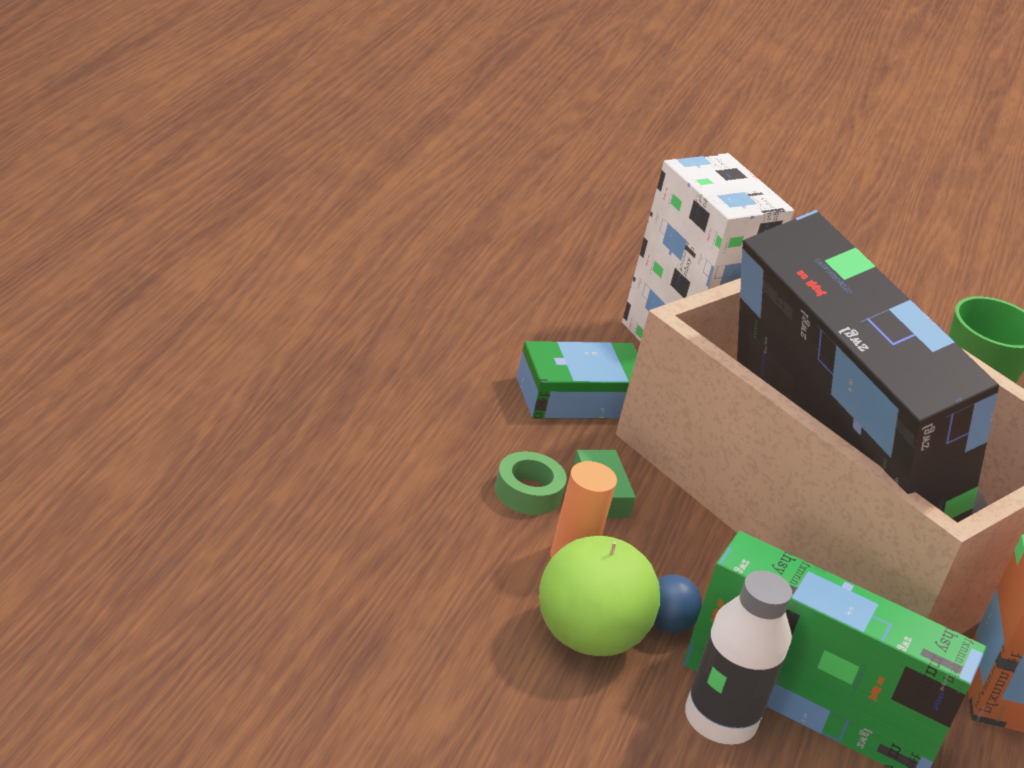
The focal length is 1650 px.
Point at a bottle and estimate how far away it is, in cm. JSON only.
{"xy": [741, 661], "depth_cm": 102.8}
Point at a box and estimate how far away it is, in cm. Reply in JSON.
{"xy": [852, 658], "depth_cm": 105.1}
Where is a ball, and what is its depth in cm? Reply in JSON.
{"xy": [677, 604], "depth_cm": 112.1}
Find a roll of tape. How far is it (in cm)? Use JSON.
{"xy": [527, 494], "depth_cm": 121.1}
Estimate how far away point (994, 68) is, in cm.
210.7
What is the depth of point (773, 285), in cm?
118.5
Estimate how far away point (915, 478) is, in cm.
111.3
